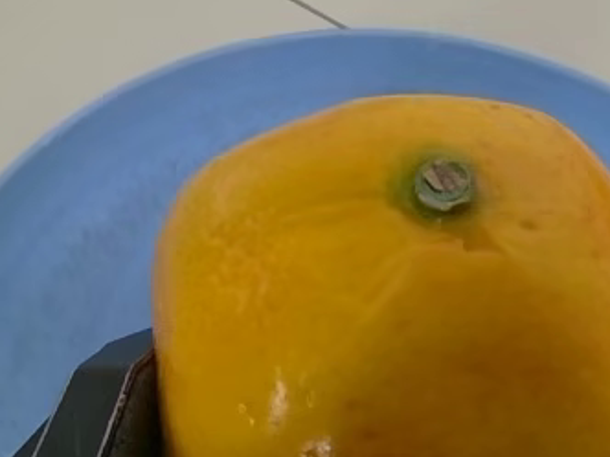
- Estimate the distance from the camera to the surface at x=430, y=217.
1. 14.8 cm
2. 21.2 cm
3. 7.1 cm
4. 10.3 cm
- 3
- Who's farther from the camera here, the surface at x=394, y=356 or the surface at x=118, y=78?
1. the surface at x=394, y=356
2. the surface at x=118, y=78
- 2
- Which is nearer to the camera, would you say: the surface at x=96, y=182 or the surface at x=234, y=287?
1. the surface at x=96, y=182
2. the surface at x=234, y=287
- 2
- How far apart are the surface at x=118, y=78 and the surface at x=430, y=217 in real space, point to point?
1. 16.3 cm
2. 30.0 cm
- 1
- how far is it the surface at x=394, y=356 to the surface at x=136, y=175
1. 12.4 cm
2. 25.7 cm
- 1
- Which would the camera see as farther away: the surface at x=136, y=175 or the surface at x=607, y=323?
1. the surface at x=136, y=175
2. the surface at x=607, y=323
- 1
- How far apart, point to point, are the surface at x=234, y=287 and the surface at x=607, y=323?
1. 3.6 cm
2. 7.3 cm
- 1
